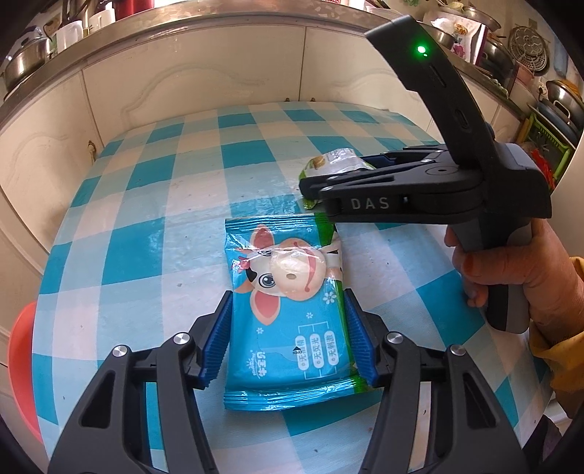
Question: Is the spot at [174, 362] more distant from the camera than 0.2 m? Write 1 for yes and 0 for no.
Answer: 0

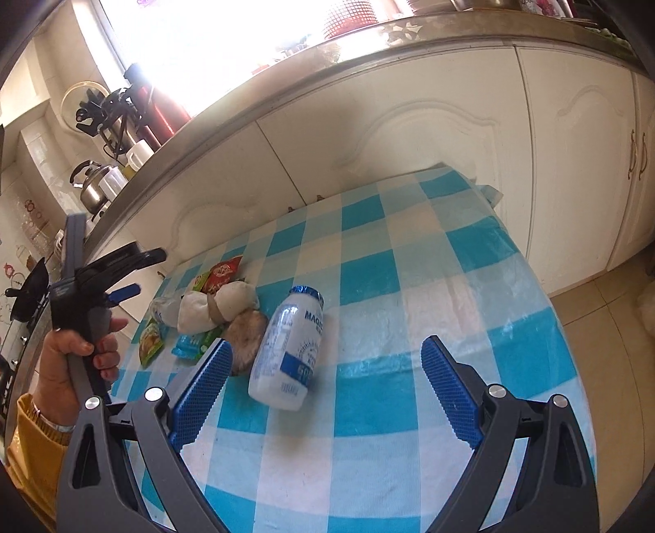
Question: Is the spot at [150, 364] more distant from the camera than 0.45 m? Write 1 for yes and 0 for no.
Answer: 0

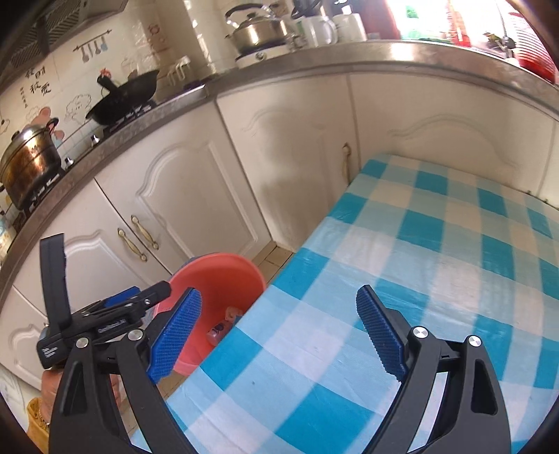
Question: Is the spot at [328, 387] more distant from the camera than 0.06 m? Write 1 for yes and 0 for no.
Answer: 1

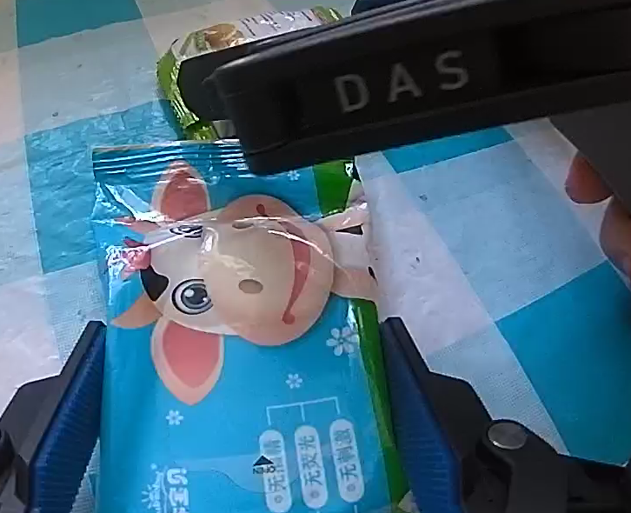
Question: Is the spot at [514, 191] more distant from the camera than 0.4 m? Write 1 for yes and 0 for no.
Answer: 0

